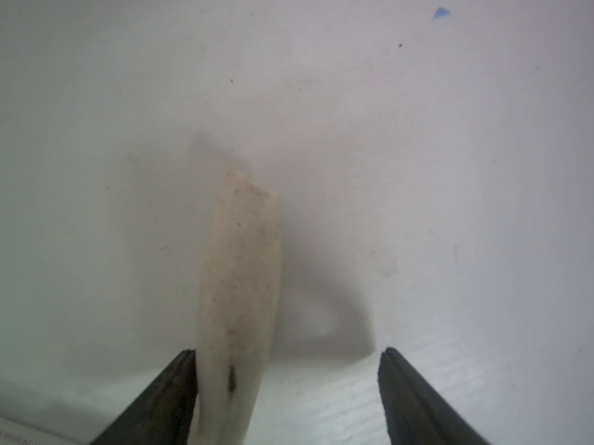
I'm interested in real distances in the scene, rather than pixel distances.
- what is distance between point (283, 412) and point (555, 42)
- about 18.7 cm
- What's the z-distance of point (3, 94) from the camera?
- about 10.2 cm
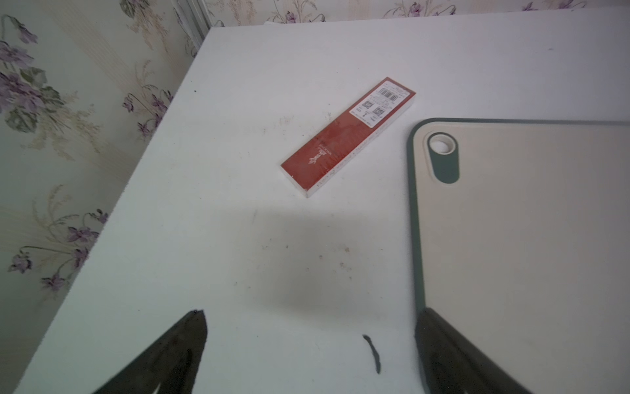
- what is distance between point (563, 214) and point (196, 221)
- about 39.4 cm
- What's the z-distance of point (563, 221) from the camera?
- about 21.3 cm
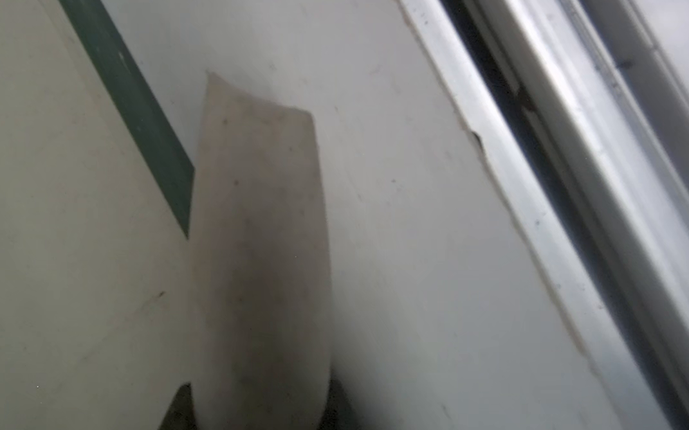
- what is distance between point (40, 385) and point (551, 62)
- about 14.2 cm
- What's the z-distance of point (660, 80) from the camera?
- about 9.0 cm
